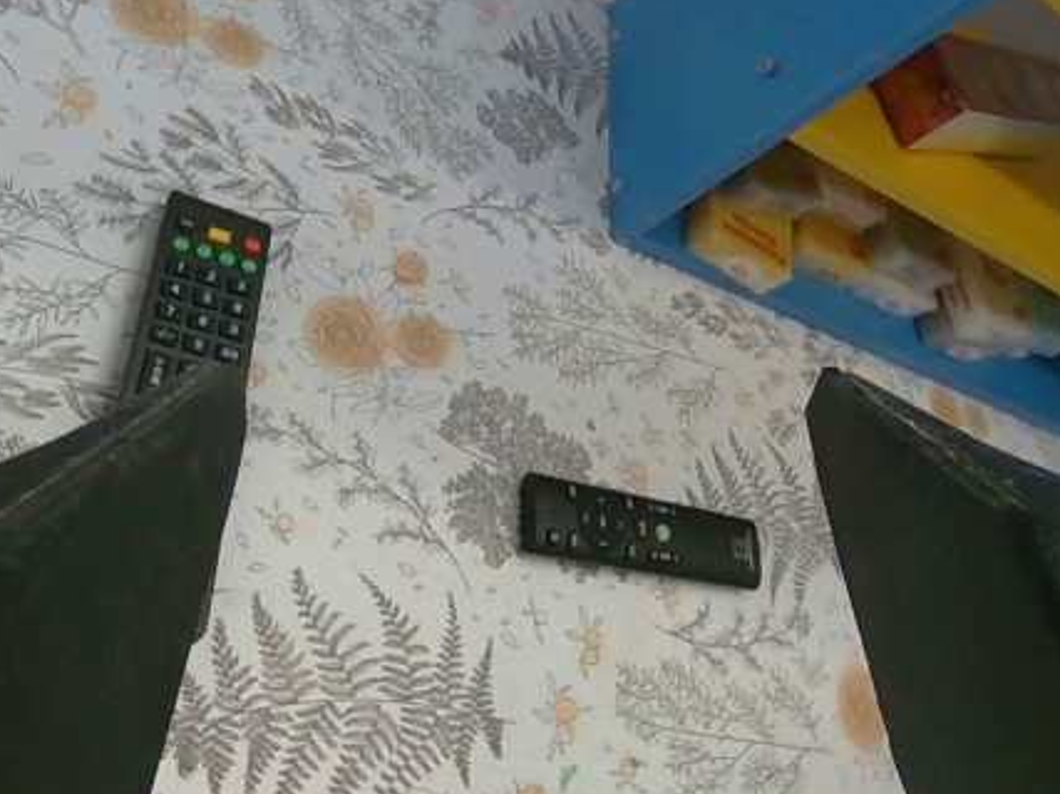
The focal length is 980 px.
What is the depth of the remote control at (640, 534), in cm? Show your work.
Actual span ≈ 3.4 cm
Edge pixels: (635, 565), (646, 499)
Apparent span = √((646 - 635)² + (565 - 499)²) = 67 px
Depth = focal length × actual span / apparent span = 980 × 3.4 / 67 = 49.7 cm
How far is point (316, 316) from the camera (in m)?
0.45
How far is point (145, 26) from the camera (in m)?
0.46
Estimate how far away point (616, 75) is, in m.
0.65
